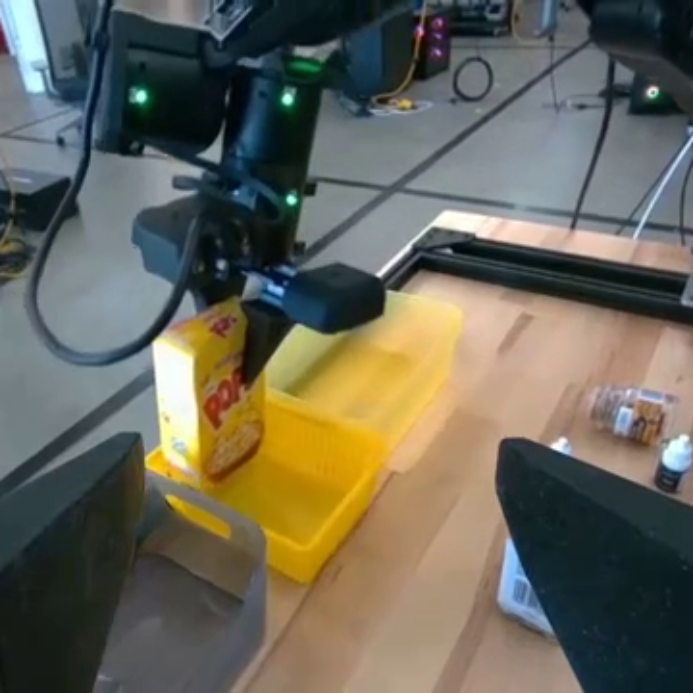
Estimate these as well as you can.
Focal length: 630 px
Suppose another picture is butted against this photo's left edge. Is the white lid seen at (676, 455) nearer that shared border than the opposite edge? No
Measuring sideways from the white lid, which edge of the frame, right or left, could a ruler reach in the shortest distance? Right
